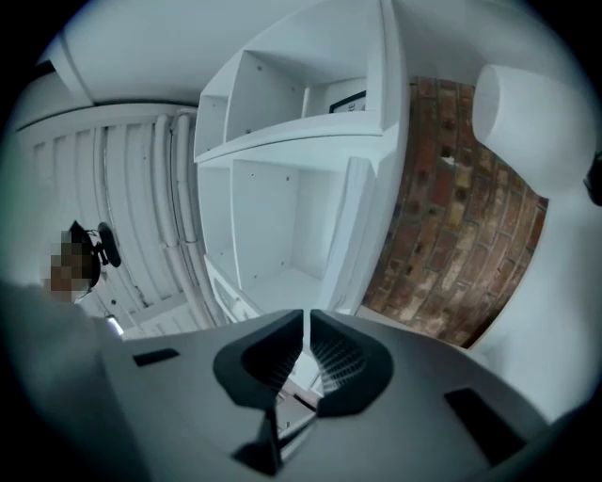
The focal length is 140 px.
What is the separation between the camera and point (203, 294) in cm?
122.7

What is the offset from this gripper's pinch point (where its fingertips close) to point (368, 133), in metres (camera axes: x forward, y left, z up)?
(0.009, -0.071, 0.160)

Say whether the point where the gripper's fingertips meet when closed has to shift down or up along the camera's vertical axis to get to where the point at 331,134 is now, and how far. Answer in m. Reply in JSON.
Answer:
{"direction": "up", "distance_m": 0.174}

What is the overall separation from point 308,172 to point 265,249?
11.40 inches

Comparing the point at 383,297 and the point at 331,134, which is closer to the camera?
the point at 331,134

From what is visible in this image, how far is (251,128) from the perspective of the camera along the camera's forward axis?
27.8 centimetres

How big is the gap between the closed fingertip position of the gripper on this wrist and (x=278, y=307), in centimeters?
32.8

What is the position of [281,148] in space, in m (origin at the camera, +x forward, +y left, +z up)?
(0.201, 0.036, 0.145)

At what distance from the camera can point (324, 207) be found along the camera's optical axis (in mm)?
444

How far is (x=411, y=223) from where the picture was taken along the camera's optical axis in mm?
357

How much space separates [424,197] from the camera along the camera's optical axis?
1.039ft

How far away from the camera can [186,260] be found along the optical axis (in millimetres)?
1076

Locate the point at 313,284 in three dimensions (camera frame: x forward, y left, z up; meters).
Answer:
(0.507, -0.034, -0.165)

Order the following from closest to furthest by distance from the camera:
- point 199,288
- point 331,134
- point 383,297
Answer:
1. point 331,134
2. point 383,297
3. point 199,288

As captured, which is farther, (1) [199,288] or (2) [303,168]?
(1) [199,288]

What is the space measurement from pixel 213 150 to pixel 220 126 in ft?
0.914

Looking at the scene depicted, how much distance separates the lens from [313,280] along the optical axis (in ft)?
1.742

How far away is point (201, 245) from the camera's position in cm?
109.4

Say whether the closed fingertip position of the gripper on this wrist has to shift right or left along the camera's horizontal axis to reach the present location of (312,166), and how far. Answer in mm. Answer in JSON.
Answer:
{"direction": "right", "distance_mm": 29}

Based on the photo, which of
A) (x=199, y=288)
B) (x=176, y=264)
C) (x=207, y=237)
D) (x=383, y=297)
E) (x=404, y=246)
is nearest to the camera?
(x=404, y=246)

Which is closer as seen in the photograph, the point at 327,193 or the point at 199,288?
the point at 327,193

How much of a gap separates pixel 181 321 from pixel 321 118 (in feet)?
7.737

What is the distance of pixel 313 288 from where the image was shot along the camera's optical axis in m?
0.488

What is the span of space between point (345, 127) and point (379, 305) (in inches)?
22.16

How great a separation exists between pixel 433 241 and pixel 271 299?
1.691 ft

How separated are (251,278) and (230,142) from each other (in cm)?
38.6

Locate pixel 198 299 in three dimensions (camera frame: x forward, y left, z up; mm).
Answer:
(1190, 1085, -612)
